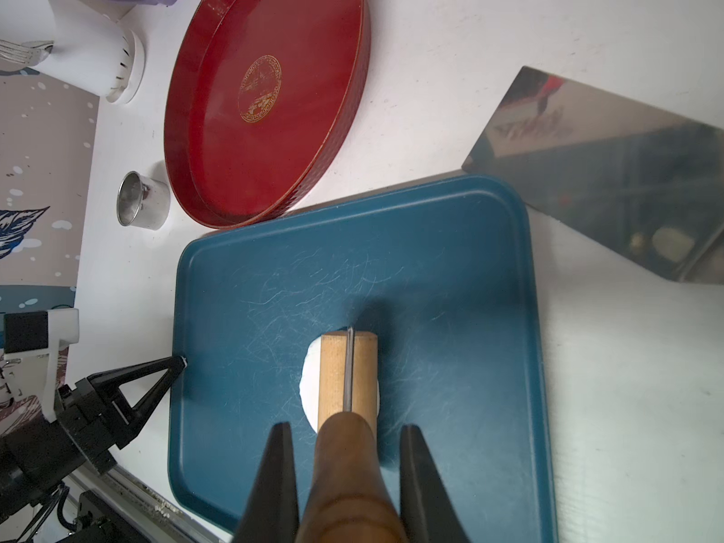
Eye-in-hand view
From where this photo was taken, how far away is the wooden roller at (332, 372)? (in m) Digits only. 0.185
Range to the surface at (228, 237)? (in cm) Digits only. 34.0
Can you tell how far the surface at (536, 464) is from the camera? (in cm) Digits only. 17.4
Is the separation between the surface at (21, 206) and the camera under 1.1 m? Yep.
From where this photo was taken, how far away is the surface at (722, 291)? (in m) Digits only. 0.141
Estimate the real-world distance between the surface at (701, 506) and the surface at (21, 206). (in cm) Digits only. 92.2
